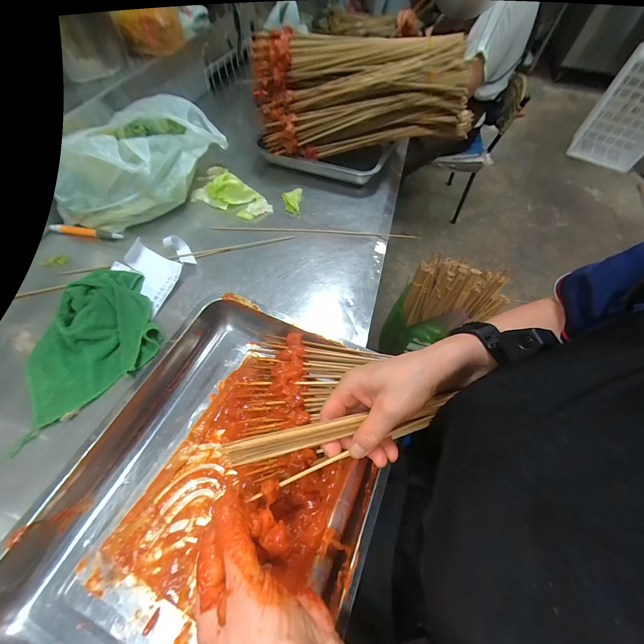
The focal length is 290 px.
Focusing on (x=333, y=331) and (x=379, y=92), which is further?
(x=379, y=92)

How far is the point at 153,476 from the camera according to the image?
0.309 metres

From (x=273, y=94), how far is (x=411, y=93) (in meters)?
0.269

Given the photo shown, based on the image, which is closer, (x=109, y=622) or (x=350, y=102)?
(x=109, y=622)

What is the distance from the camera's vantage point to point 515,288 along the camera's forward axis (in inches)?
49.00

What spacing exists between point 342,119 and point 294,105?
0.338ft

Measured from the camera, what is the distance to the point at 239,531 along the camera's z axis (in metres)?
0.208

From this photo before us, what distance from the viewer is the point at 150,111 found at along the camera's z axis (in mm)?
555

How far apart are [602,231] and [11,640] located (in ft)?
7.159

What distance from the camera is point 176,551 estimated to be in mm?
279

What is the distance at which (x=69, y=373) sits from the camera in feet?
1.247

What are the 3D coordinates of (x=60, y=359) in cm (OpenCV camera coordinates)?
(-35.3, 5.0, 38.7)

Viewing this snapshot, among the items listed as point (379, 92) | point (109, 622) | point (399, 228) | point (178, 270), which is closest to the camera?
point (109, 622)

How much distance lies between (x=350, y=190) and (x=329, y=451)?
57.3cm

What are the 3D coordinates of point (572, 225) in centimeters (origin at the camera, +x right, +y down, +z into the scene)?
(129.3, -49.7, 147.9)

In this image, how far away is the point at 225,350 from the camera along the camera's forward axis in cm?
39.8

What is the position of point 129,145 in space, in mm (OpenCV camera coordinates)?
(-310, -285, 463)

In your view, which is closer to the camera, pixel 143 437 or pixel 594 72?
pixel 143 437

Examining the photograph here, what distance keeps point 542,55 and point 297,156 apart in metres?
1.950

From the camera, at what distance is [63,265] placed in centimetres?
49.0

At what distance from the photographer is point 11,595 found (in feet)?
0.831

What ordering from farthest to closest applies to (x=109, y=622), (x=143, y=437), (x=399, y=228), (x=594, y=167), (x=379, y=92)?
(x=594, y=167), (x=399, y=228), (x=379, y=92), (x=143, y=437), (x=109, y=622)

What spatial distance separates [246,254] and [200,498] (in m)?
0.373
